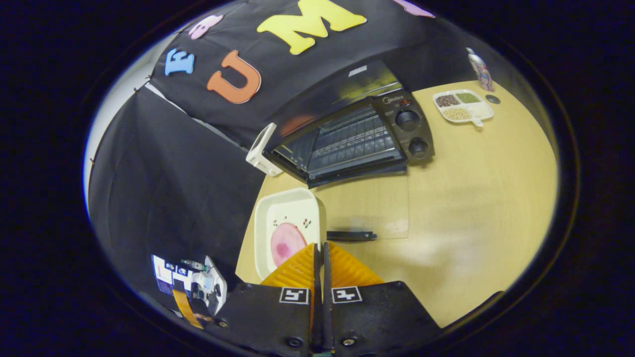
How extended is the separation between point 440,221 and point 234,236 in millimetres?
1204

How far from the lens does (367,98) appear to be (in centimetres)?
18.9

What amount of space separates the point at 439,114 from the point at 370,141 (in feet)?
0.751

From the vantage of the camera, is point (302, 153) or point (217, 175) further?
point (217, 175)

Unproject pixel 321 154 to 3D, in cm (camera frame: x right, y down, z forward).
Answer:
(0.6, -8.9, 44.6)

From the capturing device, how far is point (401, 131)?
0.224m

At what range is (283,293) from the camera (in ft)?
0.205

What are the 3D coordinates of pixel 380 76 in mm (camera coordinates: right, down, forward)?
(104, -204, 198)

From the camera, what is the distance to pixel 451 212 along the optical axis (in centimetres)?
19.6

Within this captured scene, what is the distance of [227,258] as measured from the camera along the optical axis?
88.5 cm

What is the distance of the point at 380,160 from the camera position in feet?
1.055

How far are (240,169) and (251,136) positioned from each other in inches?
9.98

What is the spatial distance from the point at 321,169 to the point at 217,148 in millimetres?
797

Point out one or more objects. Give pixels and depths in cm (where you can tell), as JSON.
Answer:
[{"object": "open oven", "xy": [357, 139], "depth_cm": 39.6}, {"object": "white dish", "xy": [285, 208], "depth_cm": 21.2}, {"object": "bottle", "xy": [479, 66]}]

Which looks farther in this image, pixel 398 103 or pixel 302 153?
pixel 302 153

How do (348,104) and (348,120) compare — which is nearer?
(348,104)

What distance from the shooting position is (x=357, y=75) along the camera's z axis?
0.881 ft

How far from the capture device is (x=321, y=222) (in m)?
0.150
